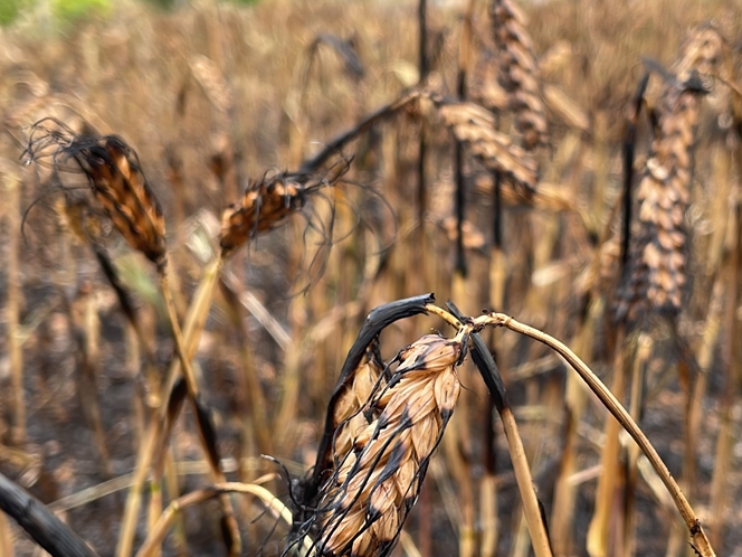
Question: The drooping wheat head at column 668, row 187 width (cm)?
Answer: 1.4cm

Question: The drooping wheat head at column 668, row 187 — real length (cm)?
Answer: 8.5cm

